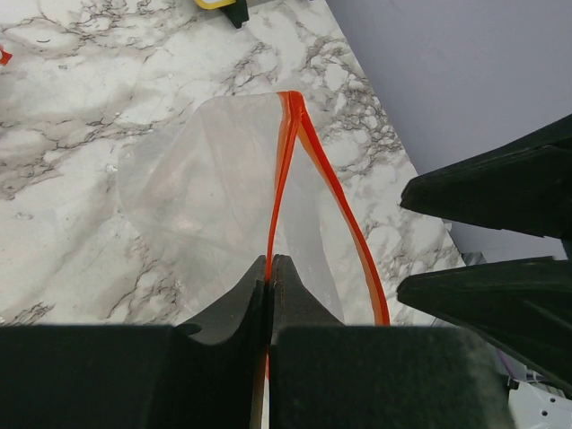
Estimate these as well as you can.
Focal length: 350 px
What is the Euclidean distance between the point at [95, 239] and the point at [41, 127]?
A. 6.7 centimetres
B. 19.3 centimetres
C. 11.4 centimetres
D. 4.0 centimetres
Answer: C
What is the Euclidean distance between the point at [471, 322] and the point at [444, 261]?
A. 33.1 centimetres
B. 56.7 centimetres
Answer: B
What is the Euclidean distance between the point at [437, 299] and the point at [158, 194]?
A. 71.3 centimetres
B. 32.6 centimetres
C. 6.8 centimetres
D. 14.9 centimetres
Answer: B
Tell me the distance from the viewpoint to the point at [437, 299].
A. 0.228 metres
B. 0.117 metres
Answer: B
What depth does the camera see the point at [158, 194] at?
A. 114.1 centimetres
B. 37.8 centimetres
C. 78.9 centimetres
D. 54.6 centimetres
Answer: B
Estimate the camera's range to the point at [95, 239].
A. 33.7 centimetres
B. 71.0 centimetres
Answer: A
